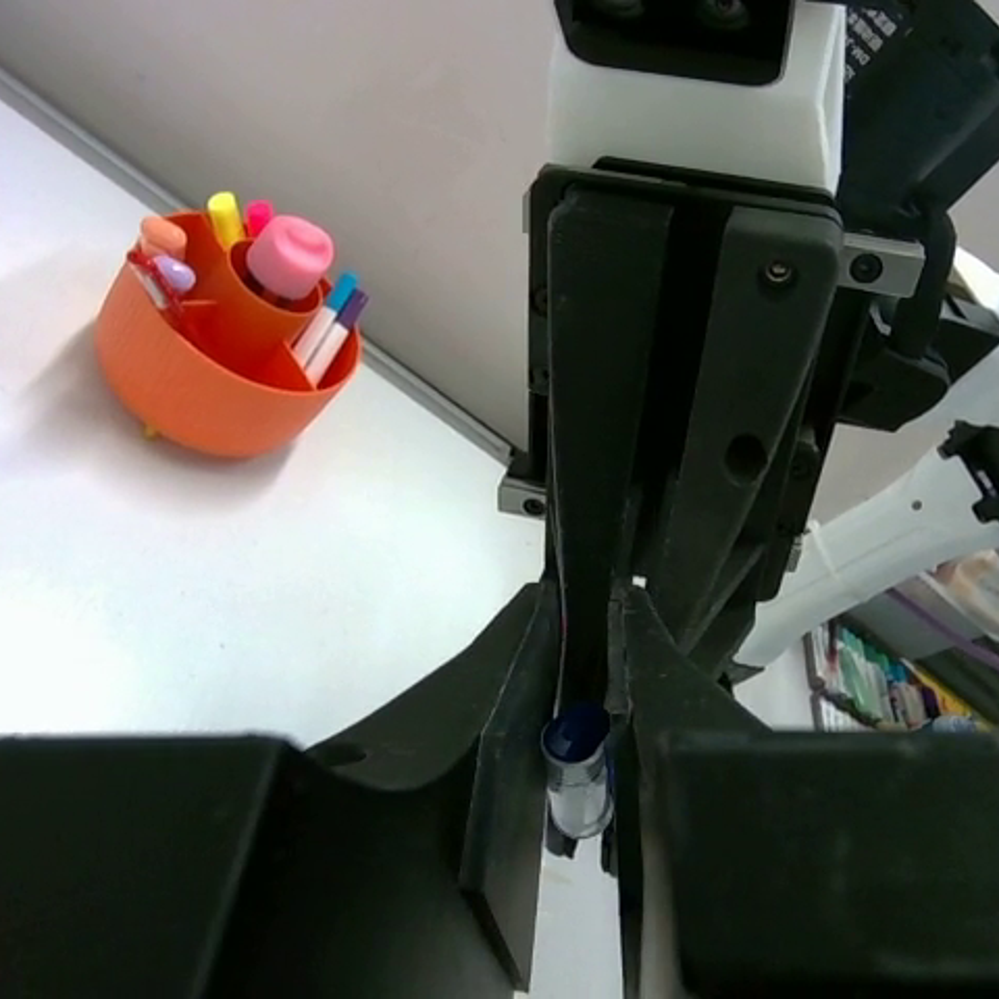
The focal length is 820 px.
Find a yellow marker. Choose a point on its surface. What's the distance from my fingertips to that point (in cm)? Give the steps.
Where the fingertips would meet: pixel (576, 602), depth: about 14.9 cm
Yellow marker: pixel (223, 209), depth: about 51.9 cm
Forward = object depth - fingertip depth = 51.9 - 14.9 = 37.0 cm
Right of the fingertips: about -24.3 cm
Down from the fingertips: about -20.5 cm
Distance = sqrt(forward^2 + right^2 + down^2) = sqrt(37.0^2 + (-24.3)^2 + (-20.5)^2) = 48.8 cm
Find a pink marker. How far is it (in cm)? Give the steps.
Pixel: (288, 261)
Edges: (264, 294), (311, 223)
Apparent span = sqrt((311 - 264)^2 + (294 - 223)^2) = 85 px
True span: about 5.2 cm
Distance = focal length * true span / apparent span = 820 * 5.2 / 85 = 50.2 cm
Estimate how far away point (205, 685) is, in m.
0.46
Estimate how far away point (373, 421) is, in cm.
69.0
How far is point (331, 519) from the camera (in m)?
0.60
